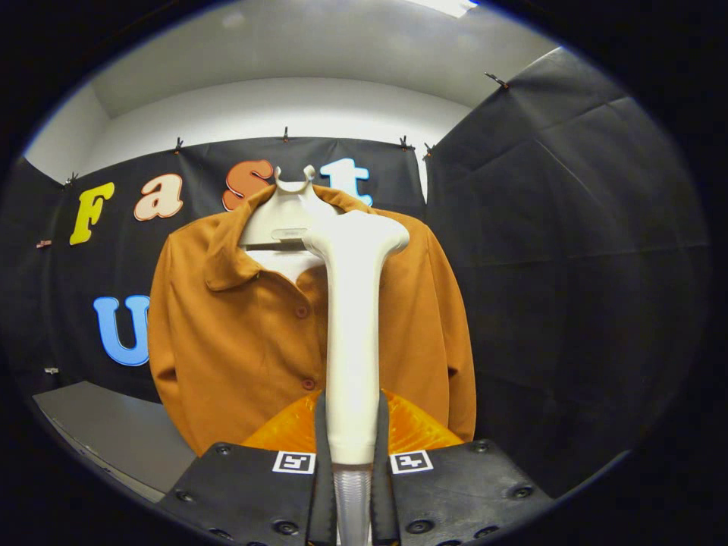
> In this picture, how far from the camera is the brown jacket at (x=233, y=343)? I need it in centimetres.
26.5
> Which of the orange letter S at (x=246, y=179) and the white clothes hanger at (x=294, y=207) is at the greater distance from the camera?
orange letter S
